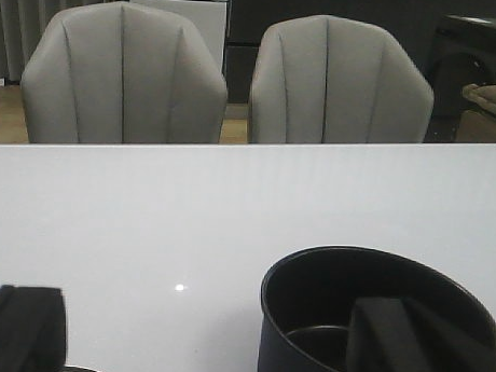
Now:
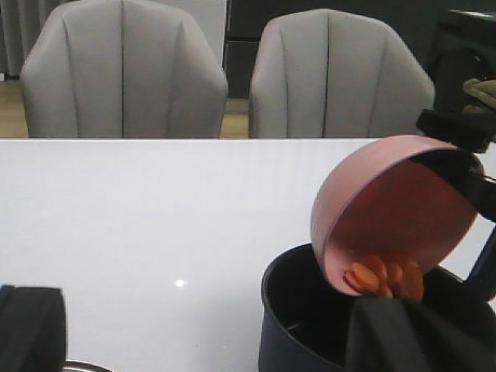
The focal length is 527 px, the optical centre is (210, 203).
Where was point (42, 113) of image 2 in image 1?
[42, 119]
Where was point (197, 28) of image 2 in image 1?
[197, 34]
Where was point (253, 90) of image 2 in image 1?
[253, 95]
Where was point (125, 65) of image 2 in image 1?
[125, 70]
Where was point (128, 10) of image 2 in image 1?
[128, 16]
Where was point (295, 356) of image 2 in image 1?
[295, 362]
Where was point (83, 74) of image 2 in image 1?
[83, 80]
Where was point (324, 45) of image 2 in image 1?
[323, 51]
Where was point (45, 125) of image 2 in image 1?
[45, 131]
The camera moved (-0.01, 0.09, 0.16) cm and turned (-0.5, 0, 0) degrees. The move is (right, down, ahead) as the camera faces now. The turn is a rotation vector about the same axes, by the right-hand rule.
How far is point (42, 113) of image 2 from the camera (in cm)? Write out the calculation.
Same point in image 1: (42, 119)
Lens distortion: small
With the camera's turn undone = (42, 119) rotated by (0.5, 0, 0) degrees = (42, 114)
Parallax in y = 114 - 113 = 1 px, too small to triangulate
Estimated depth ≈ 116.4 cm
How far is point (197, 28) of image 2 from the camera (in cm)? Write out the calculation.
Same point in image 1: (197, 34)
Lens distortion: small
With the camera's turn undone = (197, 34) rotated by (0.5, 0, 0) degrees = (197, 29)
Parallax in y = 29 - 28 = 1 px, too small to triangulate
Estimated depth ≈ 127.3 cm
